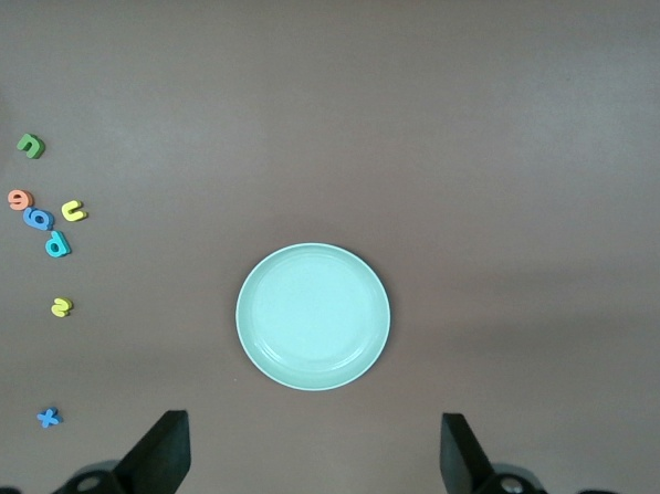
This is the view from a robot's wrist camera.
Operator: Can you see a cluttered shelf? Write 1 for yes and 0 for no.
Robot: 0
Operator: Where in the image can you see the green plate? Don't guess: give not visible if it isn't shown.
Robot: <313, 318>
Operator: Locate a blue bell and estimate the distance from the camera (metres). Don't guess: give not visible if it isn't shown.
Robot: not visible
